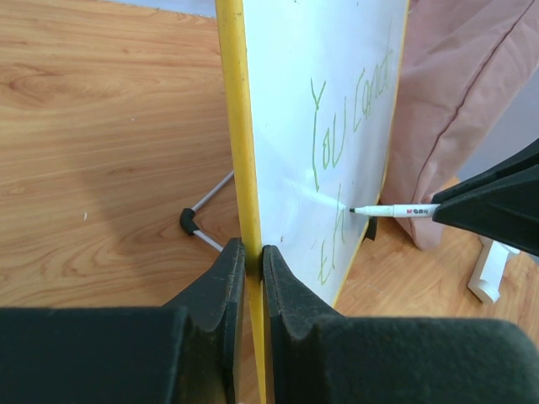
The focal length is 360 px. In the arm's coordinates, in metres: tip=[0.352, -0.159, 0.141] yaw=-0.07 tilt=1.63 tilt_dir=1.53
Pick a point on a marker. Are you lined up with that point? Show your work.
Marker: at (389, 210)
Where the gripper would land, going straight down: (254, 250)
Error right in the image ≈ 0.132 m
Error up in the image ≈ 0.105 m
Image right, in the arm's axes = (cos(yaw), sin(yaw)) = (cos(-0.07), sin(-0.07)) = (0.998, -0.070)
Image up, in the arm's axes = (-sin(yaw), cos(yaw)) = (0.070, 0.998)
Move = error right * image right + error up * image up = 0.132 * (0.998, -0.070) + 0.105 * (0.070, 0.998) = (0.139, 0.096) m
Target = tip + move = (0.352, -0.159) + (0.139, 0.096) = (0.491, -0.063) m
Distance to move = sqrt(0.139^2 + 0.096^2) = 0.169 m
Lined up (within 0.02 m)? 0.169 >= 0.02, so no
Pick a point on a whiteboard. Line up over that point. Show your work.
Whiteboard: at (324, 45)
Where the gripper would land, going straight down: (254, 250)
Error right in the image ≈ 0.002 m
Error up in the image ≈ 0.073 m
Image right, in the arm's axes = (cos(yaw), sin(yaw)) = (cos(-0.07), sin(-0.07)) = (0.998, -0.070)
Image up, in the arm's axes = (-sin(yaw), cos(yaw)) = (0.070, 0.998)
Move = error right * image right + error up * image up = 0.002 * (0.998, -0.070) + 0.073 * (0.070, 0.998) = (0.007, 0.073) m
Target = tip + move = (0.352, -0.159) + (0.007, 0.073) = (0.359, -0.086) m
Distance to move = sqrt(0.007^2 + 0.073^2) = 0.073 m
Lined up before the move (within 0.02 m)? 0.073 >= 0.02, so no
